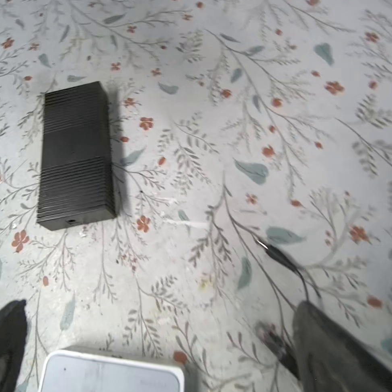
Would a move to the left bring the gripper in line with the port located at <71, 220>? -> Yes
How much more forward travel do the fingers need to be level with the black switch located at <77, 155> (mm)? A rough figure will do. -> 180 mm
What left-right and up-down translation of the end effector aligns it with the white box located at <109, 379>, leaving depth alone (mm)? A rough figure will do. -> Left: 34 mm, down: 125 mm
